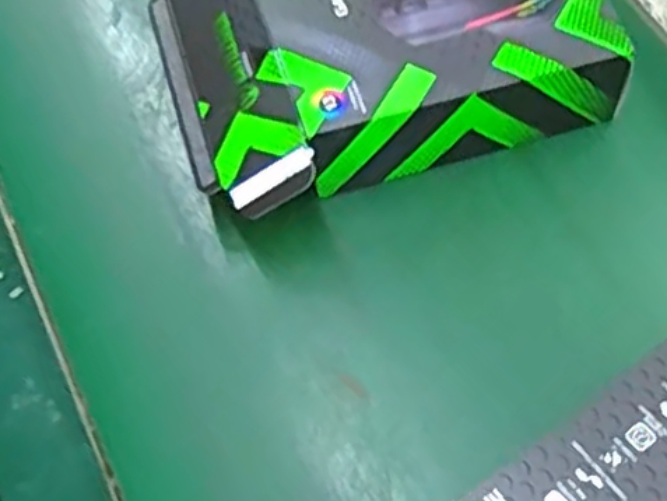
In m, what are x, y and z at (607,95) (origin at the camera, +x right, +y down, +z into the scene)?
(0.156, -0.087, 0.462)

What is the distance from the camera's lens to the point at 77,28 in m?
0.566

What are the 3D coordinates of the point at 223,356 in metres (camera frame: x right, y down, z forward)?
(-0.058, 0.057, 0.432)

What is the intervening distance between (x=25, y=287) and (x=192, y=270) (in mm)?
89

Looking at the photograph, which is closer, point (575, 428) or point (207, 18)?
point (575, 428)

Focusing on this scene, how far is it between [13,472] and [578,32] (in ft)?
1.211

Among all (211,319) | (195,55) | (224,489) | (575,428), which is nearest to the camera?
(575,428)

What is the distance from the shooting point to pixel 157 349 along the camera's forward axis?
437mm

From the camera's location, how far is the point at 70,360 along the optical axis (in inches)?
17.14

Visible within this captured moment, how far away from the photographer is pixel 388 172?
1.526 ft

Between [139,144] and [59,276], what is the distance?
0.093 metres

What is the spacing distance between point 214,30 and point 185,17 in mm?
28

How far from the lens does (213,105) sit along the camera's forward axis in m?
0.468

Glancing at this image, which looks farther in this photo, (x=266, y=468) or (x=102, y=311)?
(x=102, y=311)

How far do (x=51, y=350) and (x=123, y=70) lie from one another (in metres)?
0.187

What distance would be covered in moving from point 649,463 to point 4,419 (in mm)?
314

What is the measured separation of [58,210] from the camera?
0.480 meters

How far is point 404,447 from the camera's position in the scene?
39.0 cm

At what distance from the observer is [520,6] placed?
457 millimetres

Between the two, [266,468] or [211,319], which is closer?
[266,468]

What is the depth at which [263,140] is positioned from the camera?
44.3 cm

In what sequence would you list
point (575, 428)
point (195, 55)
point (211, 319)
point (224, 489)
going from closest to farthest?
point (575, 428) < point (224, 489) < point (211, 319) < point (195, 55)

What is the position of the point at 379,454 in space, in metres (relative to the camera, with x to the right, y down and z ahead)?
(0.023, 0.101, 0.390)
